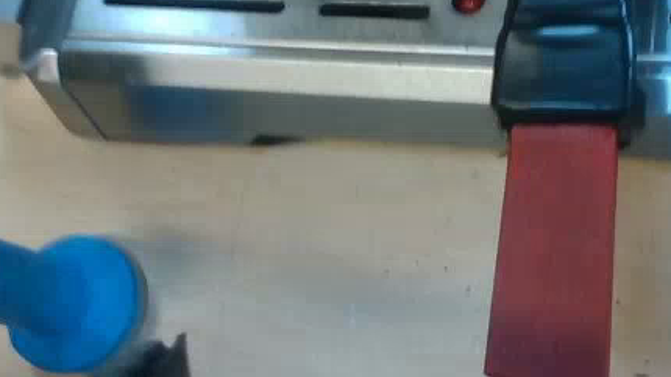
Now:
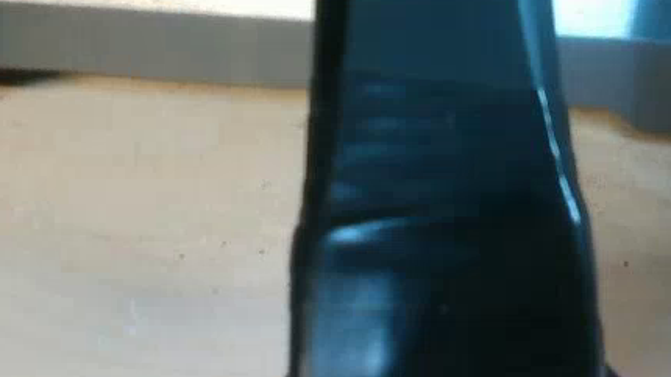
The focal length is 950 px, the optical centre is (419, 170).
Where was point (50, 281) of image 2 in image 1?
[296, 288]
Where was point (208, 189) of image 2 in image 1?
[407, 222]
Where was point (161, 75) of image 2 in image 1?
[378, 140]
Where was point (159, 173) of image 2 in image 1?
[372, 211]
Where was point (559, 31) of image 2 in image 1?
[669, 111]
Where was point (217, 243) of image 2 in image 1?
[415, 263]
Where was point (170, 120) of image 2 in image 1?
[380, 171]
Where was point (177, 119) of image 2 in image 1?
[384, 170]
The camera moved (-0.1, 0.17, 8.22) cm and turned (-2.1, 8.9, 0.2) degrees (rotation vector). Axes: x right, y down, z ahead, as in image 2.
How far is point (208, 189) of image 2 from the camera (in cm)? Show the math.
Same point in image 1: (407, 222)
Lens distortion: small
With the camera's turn undone = (407, 222) rotated by (2.1, -8.9, -0.2) degrees = (258, 188)
Parallax in x = 258 - 208 = 50 px
Pixels from centre = 258 - 419 = -161 px
Depth = (focal length * move right - pixels from centre * move ahead) / parallax = (950 * (-0.1) - (-161) * 8.22) / 50 = (-95 - (-1323.42)) / 50 = 1228.42 / 50 = 24.6 cm
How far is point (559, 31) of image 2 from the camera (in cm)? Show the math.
Same point in image 1: (669, 111)
Lens distortion: small
With the camera's turn undone = (669, 111) rotated by (2.1, -8.9, -0.2) degrees = (516, 77)
Parallax in y = 77 - 31 = 46 px
Pixels from centre = 77 - 170 = -93 px
Depth = (focal length * move down - pixels from centre * move ahead) / parallax = (950 * 0.17 - (-93) * 8.22) / 46 = (161.5 - (-764.46)) / 46 = 925.96 / 46 = 20.1 cm
